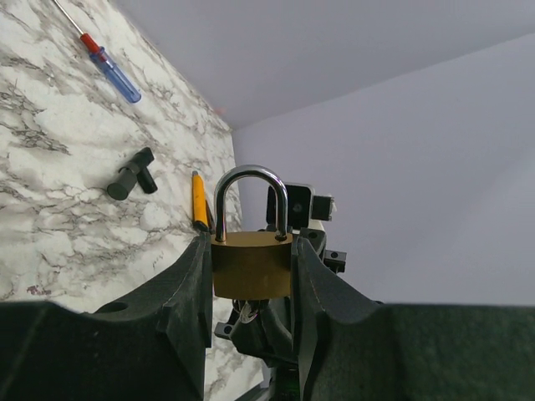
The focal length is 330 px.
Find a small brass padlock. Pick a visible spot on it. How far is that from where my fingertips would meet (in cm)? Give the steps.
Where the fingertips would meet: at (255, 246), depth ~ 14.9 cm
Small brass padlock: at (249, 261), depth ~ 13.7 cm
Forward = object depth - fingertip depth = 13.7 - 14.9 = -1.2 cm
Right of the fingertips ~ -0.2 cm
Down from the fingertips ~ 0.5 cm
Total distance = sqrt(forward**2 + right**2 + down**2) = sqrt((-1.2)**2 + (-0.2)**2 + 0.5**2) = 1.3 cm
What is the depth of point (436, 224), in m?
0.782
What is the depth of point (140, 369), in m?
0.060
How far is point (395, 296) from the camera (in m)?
0.772
